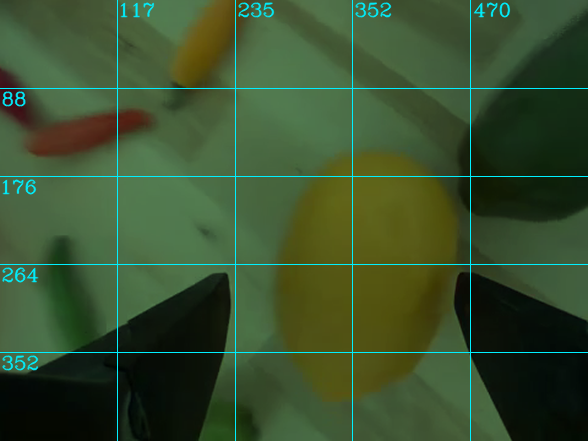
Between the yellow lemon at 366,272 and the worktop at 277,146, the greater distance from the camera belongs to the worktop.
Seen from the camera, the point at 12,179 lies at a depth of 7.8 in.
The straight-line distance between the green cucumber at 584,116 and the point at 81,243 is 7.9 in.
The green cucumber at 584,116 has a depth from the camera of 4.0 in.
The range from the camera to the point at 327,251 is 4.6 in.
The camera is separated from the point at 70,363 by 2.4 in.
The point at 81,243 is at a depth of 7.5 in.
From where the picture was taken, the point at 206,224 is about 6.9 in away.
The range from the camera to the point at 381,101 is 6.1 in.
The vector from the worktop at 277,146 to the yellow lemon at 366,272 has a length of 2.9 in.
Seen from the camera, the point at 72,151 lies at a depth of 7.3 in.
